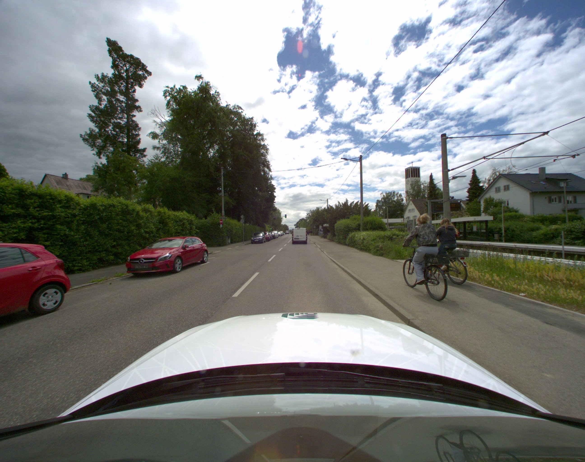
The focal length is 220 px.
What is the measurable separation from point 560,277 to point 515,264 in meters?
1.56

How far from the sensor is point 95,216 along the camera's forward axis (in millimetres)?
9505

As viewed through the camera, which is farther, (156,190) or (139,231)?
(156,190)

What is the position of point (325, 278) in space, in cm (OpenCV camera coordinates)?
(94, 154, 705)

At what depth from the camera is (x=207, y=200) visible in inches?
1428

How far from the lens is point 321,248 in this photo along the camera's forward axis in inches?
777

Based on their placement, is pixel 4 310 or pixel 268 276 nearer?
pixel 4 310

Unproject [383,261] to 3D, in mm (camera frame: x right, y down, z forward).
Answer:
(4076, 1475, 10319)

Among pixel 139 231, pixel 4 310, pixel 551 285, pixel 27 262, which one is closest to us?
pixel 4 310

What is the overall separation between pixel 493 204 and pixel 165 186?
5279 cm

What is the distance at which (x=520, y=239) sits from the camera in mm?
20692

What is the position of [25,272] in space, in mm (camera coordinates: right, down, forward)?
(-5076, 798, 4102)

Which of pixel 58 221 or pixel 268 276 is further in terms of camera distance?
pixel 58 221

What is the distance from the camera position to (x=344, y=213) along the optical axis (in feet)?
101

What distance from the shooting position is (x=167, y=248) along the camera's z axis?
9.12m

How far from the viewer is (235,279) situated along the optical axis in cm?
699

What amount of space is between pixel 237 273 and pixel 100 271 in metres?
6.04

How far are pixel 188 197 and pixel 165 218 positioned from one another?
18.3 metres

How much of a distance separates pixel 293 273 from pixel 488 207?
47447mm

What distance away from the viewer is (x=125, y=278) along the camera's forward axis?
26.0 feet

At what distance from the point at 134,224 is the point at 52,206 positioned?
394cm

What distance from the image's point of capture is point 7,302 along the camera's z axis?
3.81 metres

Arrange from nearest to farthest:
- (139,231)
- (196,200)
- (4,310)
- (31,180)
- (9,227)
(4,310), (9,227), (31,180), (139,231), (196,200)
